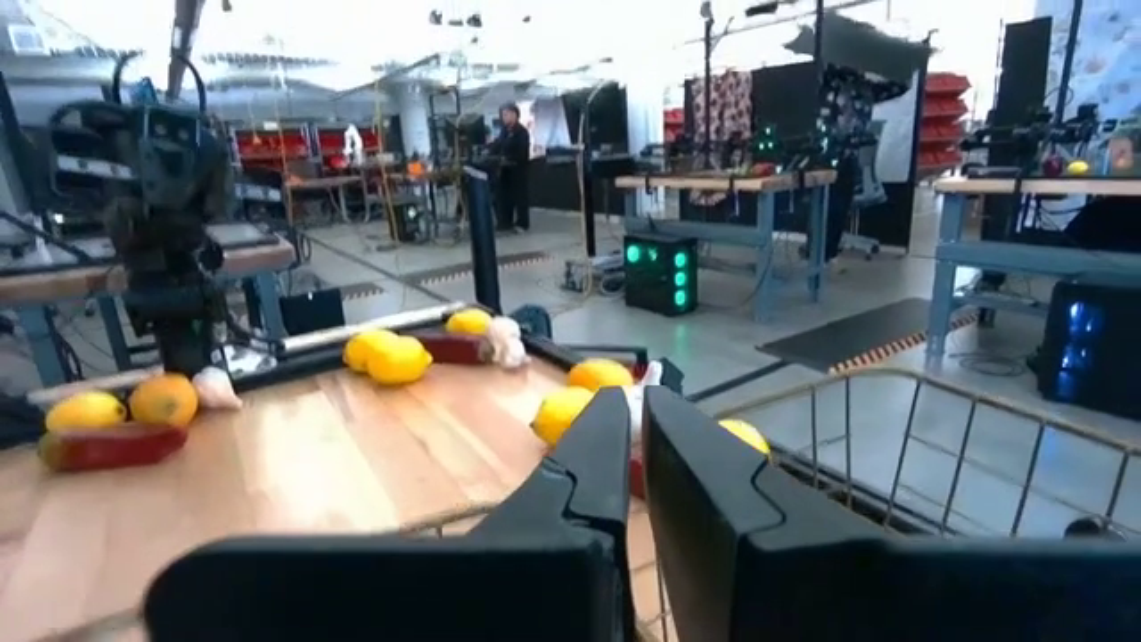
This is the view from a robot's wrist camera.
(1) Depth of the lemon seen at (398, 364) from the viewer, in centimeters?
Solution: I'd estimate 65.8 centimeters.
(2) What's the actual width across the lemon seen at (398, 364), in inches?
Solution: Probably around 2.8 inches.
